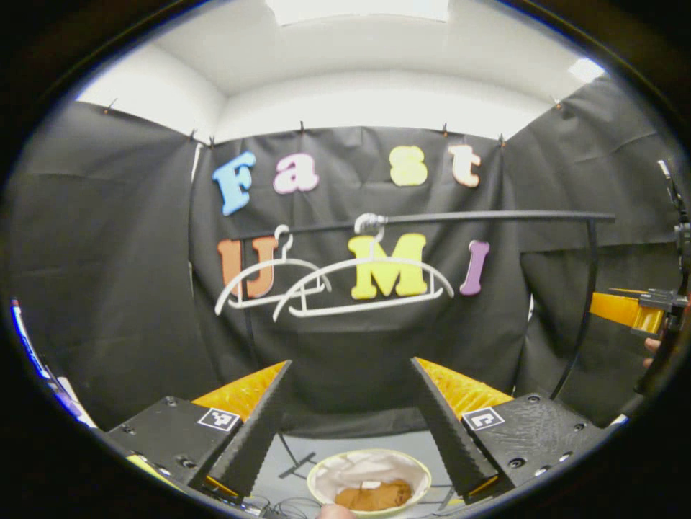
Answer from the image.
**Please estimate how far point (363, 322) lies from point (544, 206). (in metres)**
0.909

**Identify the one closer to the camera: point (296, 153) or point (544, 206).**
point (544, 206)

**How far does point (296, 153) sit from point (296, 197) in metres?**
0.239

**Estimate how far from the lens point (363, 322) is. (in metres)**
0.884

